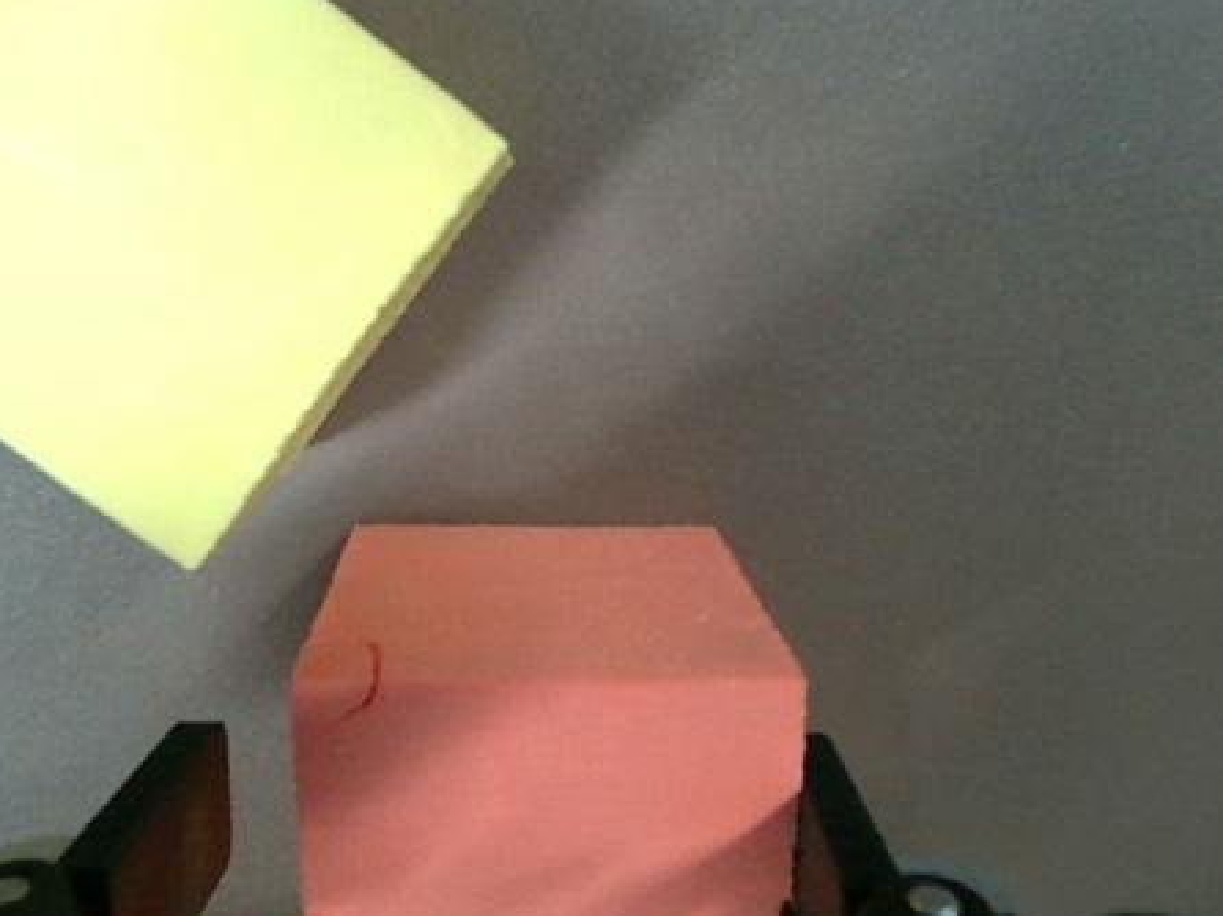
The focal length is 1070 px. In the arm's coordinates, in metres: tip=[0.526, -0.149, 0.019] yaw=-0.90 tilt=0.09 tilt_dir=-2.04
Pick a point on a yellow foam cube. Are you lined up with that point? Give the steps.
Yellow foam cube: at (97, 303)
Going straight down, the gripper lands at: (501, 797)
Error right in the picture ≈ -0.040 m
Error up in the picture ≈ 0.080 m
Picture right, in the arm's axes = (cos(yaw), sin(yaw)) = (cos(-0.90), sin(-0.90)) = (0.622, -0.783)
Picture up, in the arm's axes = (-sin(yaw), cos(yaw)) = (0.783, 0.622)
Move = error right × picture right + error up × picture up = -0.040 × (0.622, -0.783) + 0.080 × (0.783, 0.622) = (0.038, 0.081) m
Target = tip + move = (0.526, -0.149) + (0.038, 0.081) = (0.564, -0.068) m
Distance to move = √(0.038² + 0.081²) = 0.089 m
Lined up (within 0.02 m)? 0.089 ≥ 0.02, so no
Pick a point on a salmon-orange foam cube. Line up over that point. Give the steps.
Salmon-orange foam cube: at (547, 799)
Going straight down, the gripper lands at: (501, 797)
Error right in the picture ≈ 0.007 m
Error up in the picture ≈ 0.019 m
Picture right, in the arm's axes = (cos(yaw), sin(yaw)) = (cos(-0.90), sin(-0.90)) = (0.622, -0.783)
Picture up, in the arm's axes = (-sin(yaw), cos(yaw)) = (0.783, 0.622)
Move = error right × picture right + error up × picture up = 0.007 × (0.622, -0.783) + 0.019 × (0.783, 0.622) = (0.019, 0.006) m
Target = tip + move = (0.526, -0.149) + (0.019, 0.006) = (0.545, -0.143) m
Distance to move = √(0.019² + 0.006²) = 0.01992 m
Lined up before the move (within 0.02 m)? 0.01992 < 0.02, so yes
